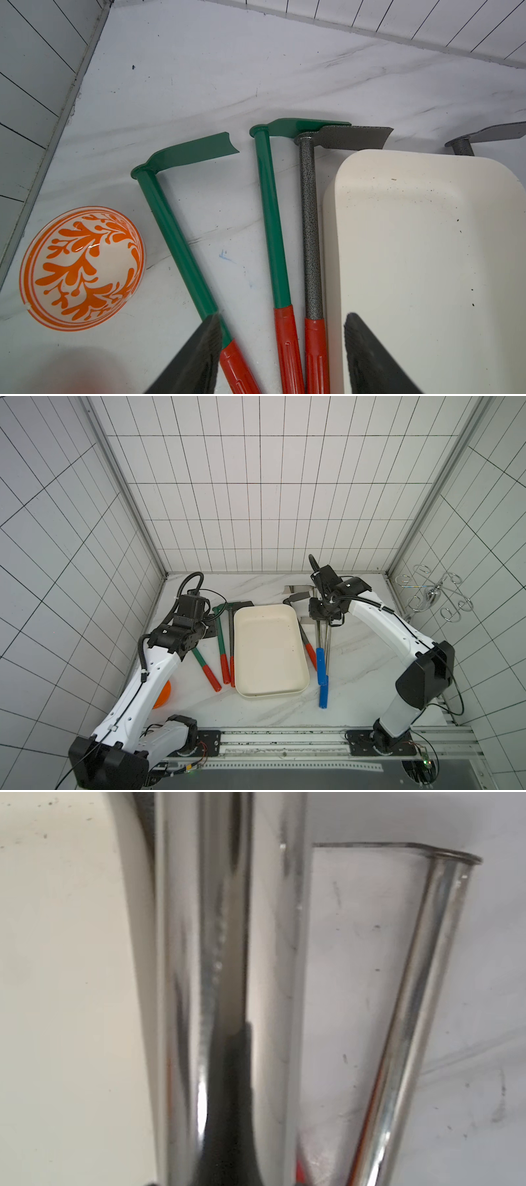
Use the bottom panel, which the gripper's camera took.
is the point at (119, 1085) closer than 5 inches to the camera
no
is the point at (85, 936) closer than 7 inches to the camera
no
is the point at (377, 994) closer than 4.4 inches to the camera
no
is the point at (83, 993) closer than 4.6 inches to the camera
no
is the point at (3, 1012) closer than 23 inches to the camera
yes
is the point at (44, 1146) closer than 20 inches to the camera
yes
